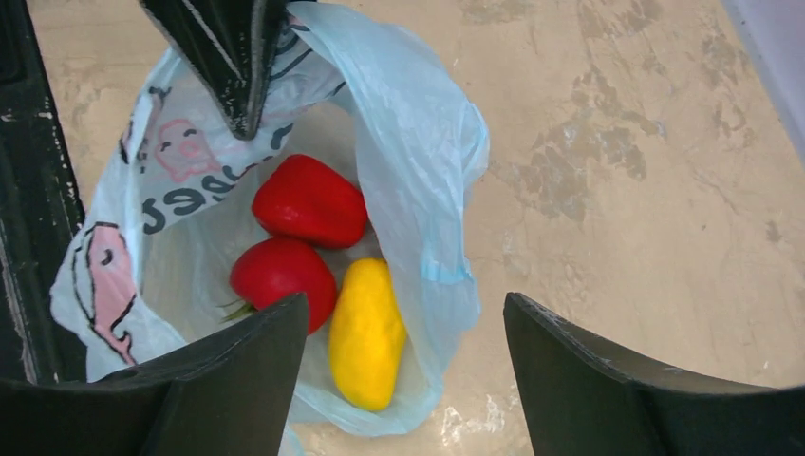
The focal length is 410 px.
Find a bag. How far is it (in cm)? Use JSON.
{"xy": [169, 239], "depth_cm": 36.8}
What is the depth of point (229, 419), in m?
0.08
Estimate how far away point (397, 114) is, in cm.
17.2
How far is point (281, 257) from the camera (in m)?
0.30
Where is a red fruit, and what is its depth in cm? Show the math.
Pixel: (280, 268)
Endpoints: (240, 257), (335, 302)
Apparent size = sqrt((335 - 240)^2 + (302 - 257)^2) = 105 px
Physical size: about 8.0 cm
Distance = focal length * physical size / apparent size = 410 * 8.0 / 105 = 31.2 cm
